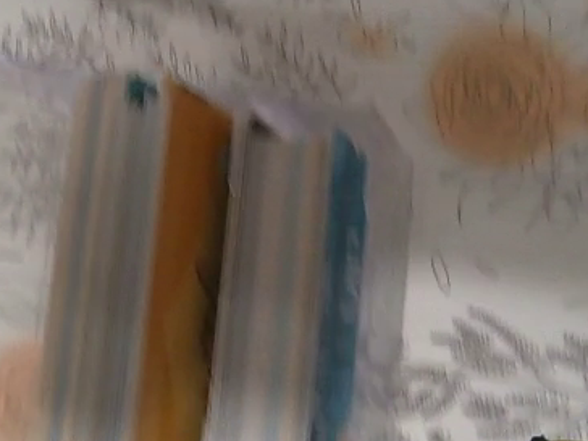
Q1. I'd like the distance from the camera to the cards @ (173,285). In mm, please. Format: JSON
A1. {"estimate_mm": 132}

Q2. I'd like the distance from the camera to the point at (25,357). In mm, please. Format: JSON
A2. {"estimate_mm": 188}

Q3. I'd like the distance from the camera to the point at (385,46). In mm, please. Format: JSON
A3. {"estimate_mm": 208}

Q4. I'd like the distance from the camera to the point at (343,212). In mm, please. Format: JSON
A4. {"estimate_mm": 147}

Q5. I'd like the distance from the camera to the point at (579,5). In mm, please. Format: JSON
A5. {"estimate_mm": 212}

Q6. I'd like the distance from the camera to the point at (417,126). In mm, please. Format: JSON
A6. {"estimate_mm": 204}

